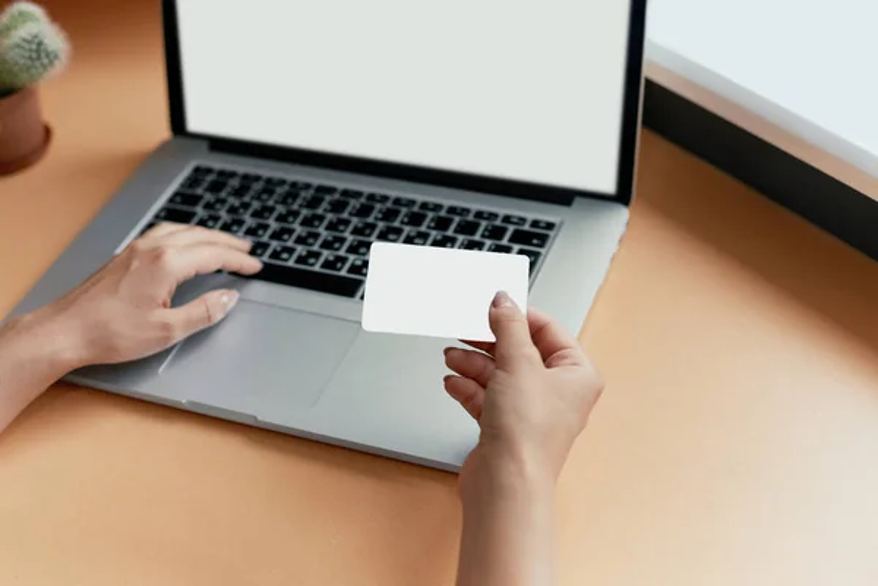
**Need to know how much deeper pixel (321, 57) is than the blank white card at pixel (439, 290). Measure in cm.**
Roughly 16.0 cm farther from the camera.

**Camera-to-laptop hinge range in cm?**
Around 101.1 cm.

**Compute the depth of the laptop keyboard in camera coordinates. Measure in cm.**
97.9 cm, roughly.

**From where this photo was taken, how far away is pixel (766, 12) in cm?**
That's 103.1 cm.

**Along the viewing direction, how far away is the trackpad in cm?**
Close to 90.9 cm.

